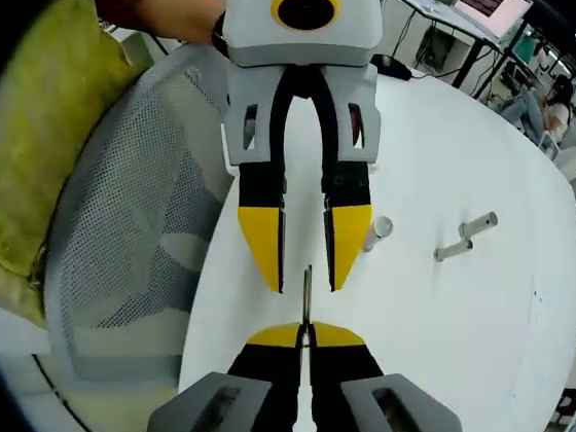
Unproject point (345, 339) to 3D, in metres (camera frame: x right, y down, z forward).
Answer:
(0.025, 0.055, 0.084)

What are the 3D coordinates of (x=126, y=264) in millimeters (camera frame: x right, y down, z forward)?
(-174, 49, 181)

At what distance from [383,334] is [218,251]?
0.707ft

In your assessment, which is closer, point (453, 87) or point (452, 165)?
point (452, 165)

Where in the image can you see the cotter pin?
[308, 288]

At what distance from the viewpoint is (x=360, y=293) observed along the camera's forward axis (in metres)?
0.223

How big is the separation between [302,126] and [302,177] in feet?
0.300

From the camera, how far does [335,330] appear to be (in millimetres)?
94

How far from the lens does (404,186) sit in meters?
0.267

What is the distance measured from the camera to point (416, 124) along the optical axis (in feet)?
1.012

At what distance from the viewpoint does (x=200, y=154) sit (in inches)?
10.29

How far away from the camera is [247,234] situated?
10.8 centimetres

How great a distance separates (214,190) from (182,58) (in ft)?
0.629

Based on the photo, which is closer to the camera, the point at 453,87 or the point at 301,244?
the point at 301,244

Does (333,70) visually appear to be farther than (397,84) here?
No

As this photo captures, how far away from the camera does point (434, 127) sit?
0.309 metres

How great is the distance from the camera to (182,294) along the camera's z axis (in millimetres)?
257

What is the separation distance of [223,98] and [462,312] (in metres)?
0.441
